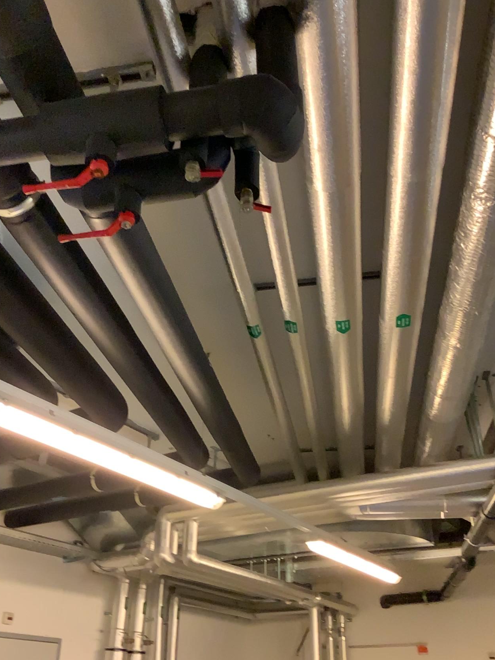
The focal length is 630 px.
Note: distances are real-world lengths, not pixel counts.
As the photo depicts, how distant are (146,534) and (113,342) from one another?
9.77 feet

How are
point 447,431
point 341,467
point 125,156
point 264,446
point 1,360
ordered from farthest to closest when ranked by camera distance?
point 341,467 → point 264,446 → point 447,431 → point 1,360 → point 125,156

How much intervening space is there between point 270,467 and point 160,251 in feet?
6.94

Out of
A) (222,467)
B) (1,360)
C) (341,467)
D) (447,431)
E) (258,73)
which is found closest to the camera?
(258,73)

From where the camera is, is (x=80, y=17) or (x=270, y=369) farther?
(x=270, y=369)

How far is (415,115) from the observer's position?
1.89 metres

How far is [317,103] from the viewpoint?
5.96ft

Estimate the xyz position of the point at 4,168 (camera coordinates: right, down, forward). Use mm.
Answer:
(-622, -413, 1603)

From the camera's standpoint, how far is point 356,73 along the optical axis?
180 centimetres

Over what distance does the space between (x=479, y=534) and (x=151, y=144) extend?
13.8ft

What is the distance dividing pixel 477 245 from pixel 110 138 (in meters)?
1.51

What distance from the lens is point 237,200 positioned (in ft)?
6.49

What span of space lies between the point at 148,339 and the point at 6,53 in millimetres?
1238

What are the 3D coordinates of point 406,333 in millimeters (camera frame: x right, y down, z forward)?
(765, 19, 3059)

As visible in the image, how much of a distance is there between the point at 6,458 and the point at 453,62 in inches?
122

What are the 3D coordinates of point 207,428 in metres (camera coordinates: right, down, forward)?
(-0.20, 0.49, 3.14)

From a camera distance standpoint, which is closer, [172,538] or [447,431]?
[447,431]

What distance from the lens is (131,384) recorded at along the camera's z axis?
264cm

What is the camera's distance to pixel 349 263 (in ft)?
8.37

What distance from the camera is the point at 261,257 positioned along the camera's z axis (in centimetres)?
252

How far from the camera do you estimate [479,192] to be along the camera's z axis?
214 cm

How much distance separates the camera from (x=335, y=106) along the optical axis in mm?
1842

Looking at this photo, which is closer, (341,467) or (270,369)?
(270,369)
